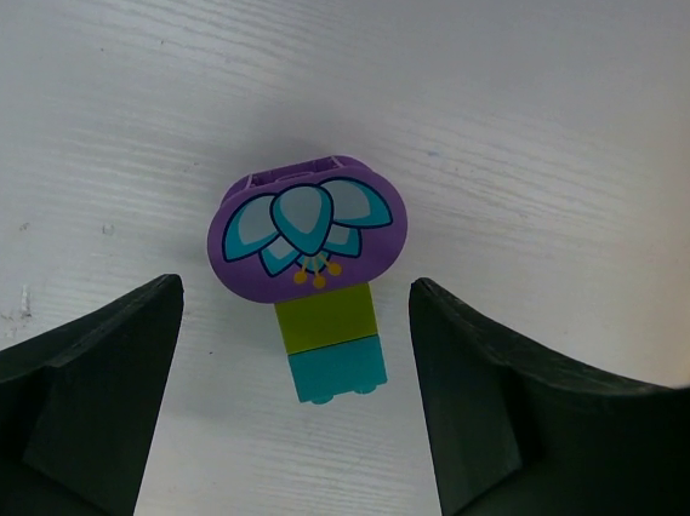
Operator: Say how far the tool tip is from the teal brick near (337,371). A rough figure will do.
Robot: 3 centimetres
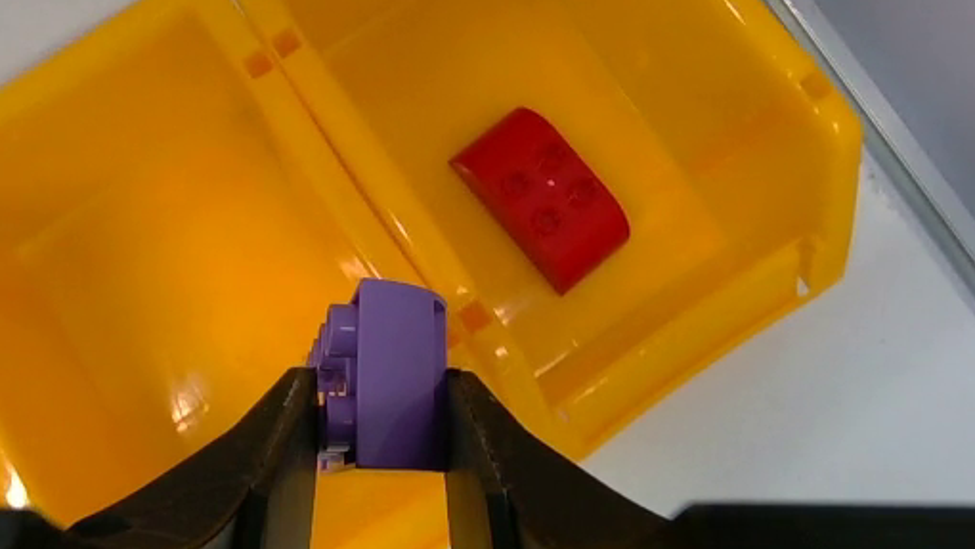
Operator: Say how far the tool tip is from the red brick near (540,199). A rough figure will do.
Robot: 13 centimetres
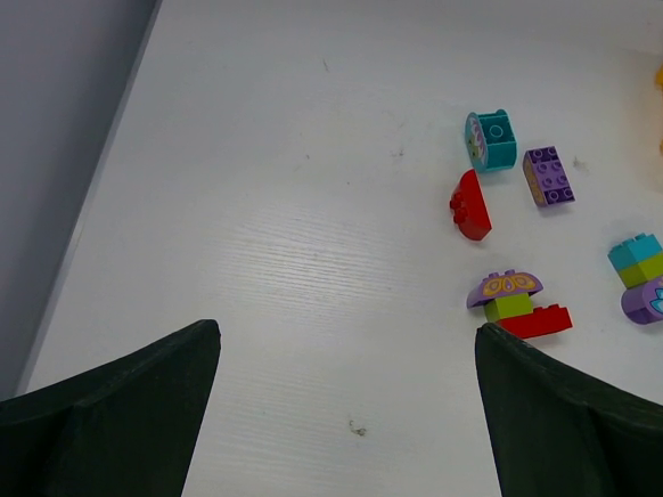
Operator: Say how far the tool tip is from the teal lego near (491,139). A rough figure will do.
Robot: 34 centimetres
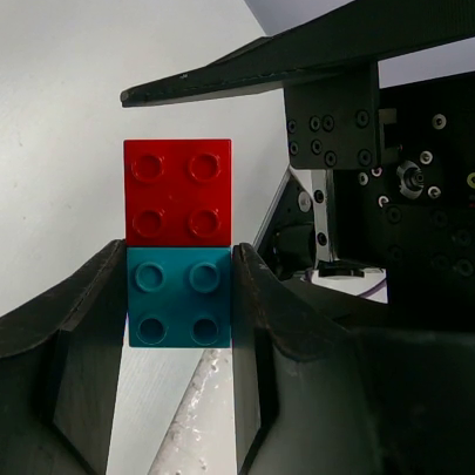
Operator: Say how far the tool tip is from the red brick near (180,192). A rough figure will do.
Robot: 3 centimetres
